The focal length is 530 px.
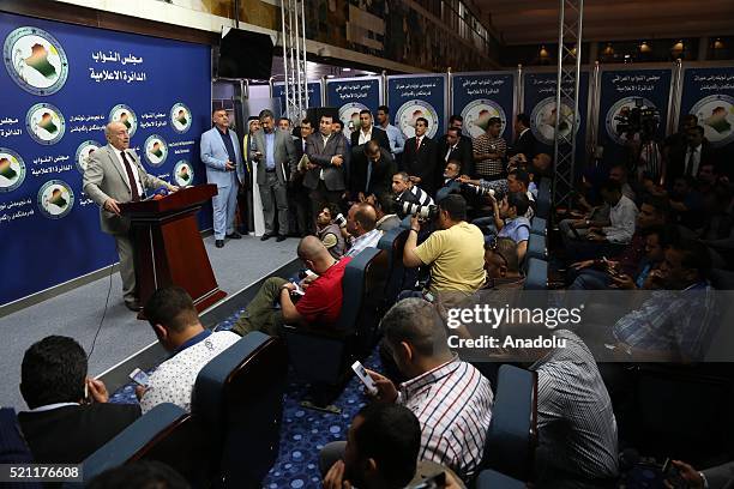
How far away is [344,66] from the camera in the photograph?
10.4 metres

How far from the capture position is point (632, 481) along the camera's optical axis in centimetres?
254

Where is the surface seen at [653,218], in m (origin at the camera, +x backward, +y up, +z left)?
(-4.10, 0.20, -2.20)

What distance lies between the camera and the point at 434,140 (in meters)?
6.88

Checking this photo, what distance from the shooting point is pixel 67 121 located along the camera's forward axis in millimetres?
5137

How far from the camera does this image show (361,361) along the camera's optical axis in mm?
3635

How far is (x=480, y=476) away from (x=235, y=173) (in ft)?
20.4

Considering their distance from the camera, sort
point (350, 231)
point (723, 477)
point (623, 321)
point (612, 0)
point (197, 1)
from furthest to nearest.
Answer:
point (612, 0) → point (197, 1) → point (350, 231) → point (623, 321) → point (723, 477)

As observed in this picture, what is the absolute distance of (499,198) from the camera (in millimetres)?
5734

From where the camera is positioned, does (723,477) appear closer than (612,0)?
Yes

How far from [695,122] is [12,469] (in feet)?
24.1

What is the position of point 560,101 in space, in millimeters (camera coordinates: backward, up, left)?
(-7258, 1947, -2631)

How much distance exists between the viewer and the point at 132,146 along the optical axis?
5973 millimetres

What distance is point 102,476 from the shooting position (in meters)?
0.90

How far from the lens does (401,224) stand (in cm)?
439

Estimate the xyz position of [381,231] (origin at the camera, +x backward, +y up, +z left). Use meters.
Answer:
(-4.12, 0.10, -0.12)

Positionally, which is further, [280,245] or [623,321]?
[280,245]

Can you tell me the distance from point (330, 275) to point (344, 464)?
5.46 feet

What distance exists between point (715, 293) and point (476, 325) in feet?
4.03

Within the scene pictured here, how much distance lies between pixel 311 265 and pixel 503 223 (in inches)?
86.6

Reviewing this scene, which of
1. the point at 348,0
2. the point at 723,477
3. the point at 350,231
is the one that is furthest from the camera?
the point at 348,0

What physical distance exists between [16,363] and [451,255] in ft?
9.98
